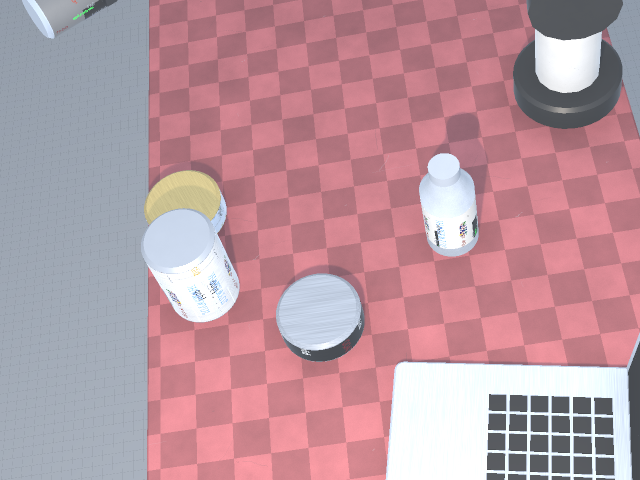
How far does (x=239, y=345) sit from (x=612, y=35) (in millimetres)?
1207

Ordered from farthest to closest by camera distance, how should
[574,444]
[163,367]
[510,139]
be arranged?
[510,139]
[163,367]
[574,444]

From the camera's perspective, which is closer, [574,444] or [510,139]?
[574,444]

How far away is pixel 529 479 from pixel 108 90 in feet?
4.699

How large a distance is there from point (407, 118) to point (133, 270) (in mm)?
850

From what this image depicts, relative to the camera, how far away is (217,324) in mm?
1120

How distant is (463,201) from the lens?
1.041 m

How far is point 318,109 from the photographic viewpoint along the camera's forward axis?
4.084ft

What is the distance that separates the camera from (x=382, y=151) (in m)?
1.198

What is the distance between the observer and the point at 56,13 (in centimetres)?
104.2

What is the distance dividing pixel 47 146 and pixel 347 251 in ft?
3.735

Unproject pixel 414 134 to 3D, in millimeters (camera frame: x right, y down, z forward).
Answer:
(104, -116, 1203)

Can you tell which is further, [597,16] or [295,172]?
[295,172]

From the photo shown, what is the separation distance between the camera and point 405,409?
3.356 ft

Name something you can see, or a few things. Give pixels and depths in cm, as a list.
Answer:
- can (320, 317): 106.3 cm

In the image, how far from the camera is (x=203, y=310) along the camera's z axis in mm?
1099

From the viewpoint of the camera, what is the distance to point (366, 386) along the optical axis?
1055 millimetres

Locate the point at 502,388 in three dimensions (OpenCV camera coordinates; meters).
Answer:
(0.170, 0.139, 1.017)
